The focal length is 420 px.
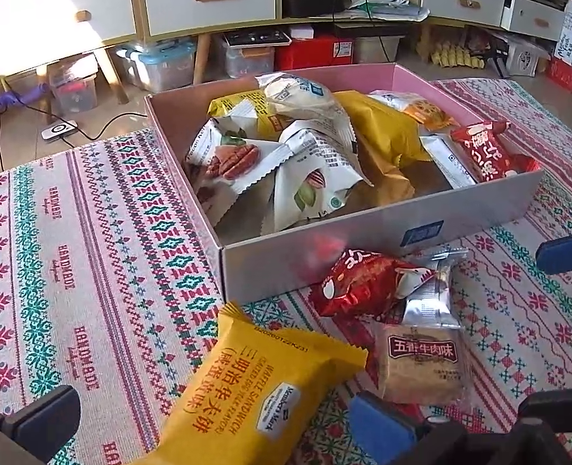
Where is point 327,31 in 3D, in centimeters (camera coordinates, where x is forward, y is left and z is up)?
(123.2, -14.9, 63.9)

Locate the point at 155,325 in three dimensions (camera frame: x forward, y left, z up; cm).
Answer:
(20.9, 6.8, -4.8)

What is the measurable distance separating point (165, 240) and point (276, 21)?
1062 mm

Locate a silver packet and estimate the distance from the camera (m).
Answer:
(432, 298), 0.217 m

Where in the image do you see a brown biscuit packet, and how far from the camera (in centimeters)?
(421, 366), 18.3 centimeters

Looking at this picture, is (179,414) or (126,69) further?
(126,69)

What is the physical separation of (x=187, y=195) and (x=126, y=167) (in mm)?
109

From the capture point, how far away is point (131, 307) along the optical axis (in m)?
0.216

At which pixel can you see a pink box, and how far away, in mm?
[376, 230], 228 mm

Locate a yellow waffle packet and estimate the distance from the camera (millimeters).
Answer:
(246,412), 137 millimeters

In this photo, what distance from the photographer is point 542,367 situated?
0.201 meters

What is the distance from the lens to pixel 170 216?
276 millimetres

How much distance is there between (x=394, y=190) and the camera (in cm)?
25.4

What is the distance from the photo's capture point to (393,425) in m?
0.106

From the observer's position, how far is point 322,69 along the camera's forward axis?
0.373 metres

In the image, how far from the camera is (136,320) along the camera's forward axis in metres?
0.210

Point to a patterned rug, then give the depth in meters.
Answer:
(30, 270), 0.227 meters

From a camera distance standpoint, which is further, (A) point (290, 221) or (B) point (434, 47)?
(B) point (434, 47)

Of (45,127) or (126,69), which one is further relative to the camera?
(126,69)

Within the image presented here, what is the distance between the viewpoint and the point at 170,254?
9.81 inches

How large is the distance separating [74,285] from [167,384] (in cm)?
8.9

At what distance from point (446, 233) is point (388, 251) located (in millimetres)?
49

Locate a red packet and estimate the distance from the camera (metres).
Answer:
(365,281), 0.207 metres
